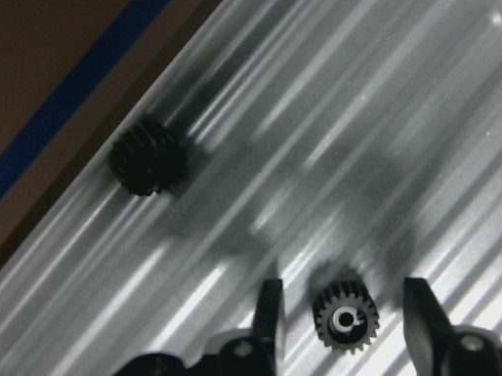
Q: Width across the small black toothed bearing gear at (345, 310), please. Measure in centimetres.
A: About 2 centimetres.
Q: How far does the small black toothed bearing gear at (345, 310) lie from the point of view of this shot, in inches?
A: 6 inches or so.
